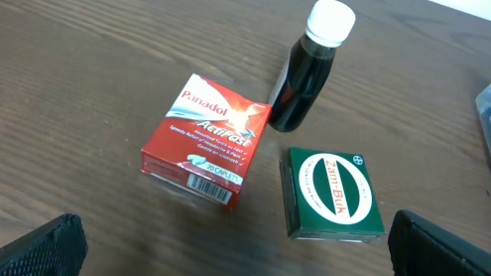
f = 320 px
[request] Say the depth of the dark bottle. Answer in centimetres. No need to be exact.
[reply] 24 cm.
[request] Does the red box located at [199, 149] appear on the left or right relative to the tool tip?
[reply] Left.
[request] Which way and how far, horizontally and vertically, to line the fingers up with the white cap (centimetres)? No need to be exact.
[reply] Right by 7 cm and up by 4 cm.
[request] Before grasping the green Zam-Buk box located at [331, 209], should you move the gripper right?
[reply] Yes.
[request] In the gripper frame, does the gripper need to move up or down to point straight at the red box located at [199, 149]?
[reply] Down.
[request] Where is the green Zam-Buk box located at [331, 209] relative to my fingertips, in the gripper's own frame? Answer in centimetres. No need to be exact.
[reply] Right by 7 cm, down by 8 cm and forward by 10 cm.
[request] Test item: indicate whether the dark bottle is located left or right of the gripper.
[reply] Right.
